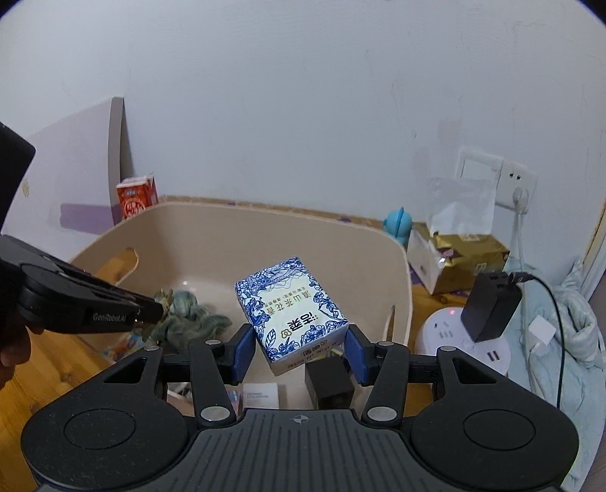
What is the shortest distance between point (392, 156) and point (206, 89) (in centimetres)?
39.6

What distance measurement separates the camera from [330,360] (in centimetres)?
23.6

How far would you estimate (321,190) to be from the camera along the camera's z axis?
540 mm

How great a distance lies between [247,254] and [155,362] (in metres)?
0.243

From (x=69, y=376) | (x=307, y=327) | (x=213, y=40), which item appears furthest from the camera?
(x=213, y=40)

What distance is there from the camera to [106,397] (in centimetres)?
5.4

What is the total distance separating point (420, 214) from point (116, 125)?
2.455 feet

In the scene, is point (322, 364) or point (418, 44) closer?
point (322, 364)

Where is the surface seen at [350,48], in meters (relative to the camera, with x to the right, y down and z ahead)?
(0.087, -0.371, 0.372)

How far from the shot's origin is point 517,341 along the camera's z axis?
1.125ft

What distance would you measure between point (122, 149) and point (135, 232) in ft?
1.744

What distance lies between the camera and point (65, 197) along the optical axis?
2.192 feet

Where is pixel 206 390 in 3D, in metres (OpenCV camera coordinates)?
(-0.025, 0.033, 0.067)

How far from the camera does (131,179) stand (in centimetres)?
37.5

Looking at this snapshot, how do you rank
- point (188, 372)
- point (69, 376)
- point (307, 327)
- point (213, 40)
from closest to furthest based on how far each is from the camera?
point (188, 372), point (307, 327), point (69, 376), point (213, 40)

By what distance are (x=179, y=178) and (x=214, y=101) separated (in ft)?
0.710

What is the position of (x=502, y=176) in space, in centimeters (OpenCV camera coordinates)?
(36.8, -16.4, 40.0)

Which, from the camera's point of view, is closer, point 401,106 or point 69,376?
point 69,376

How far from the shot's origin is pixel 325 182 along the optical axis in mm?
529

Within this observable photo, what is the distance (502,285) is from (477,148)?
31.2 centimetres

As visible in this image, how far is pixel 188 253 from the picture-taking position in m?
0.343

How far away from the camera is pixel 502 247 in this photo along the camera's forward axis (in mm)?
336
